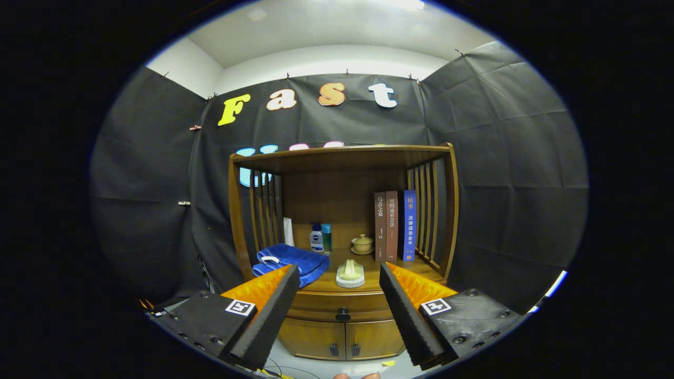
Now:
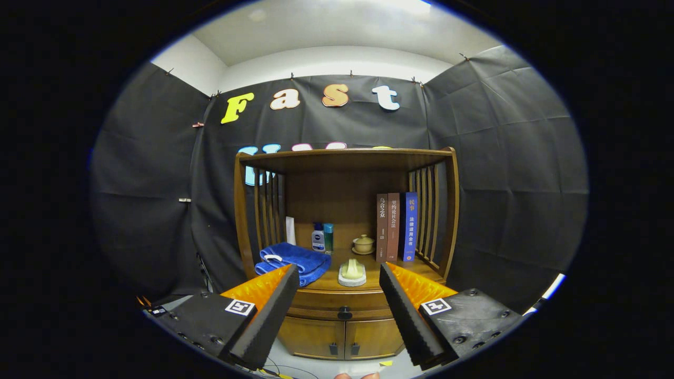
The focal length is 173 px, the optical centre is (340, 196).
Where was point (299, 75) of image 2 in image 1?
[295, 75]
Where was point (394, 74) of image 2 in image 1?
[390, 72]
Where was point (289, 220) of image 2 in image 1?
[287, 221]
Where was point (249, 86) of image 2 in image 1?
[246, 87]
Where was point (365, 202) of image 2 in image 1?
[363, 202]
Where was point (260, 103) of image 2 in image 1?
[256, 104]
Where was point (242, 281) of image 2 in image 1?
[242, 282]
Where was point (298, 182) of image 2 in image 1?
[295, 182]
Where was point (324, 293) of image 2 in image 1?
[322, 295]
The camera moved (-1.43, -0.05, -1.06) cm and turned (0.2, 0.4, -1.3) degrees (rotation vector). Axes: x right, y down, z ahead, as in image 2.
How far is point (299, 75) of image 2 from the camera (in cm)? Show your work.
In image 1: (295, 75)
Lens distortion: too large to triangulate
Depth by eye ≈ 107.7 cm
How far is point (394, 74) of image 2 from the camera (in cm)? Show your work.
In image 1: (390, 72)
Lens distortion: too large to triangulate
Depth by eye ≈ 111.1 cm
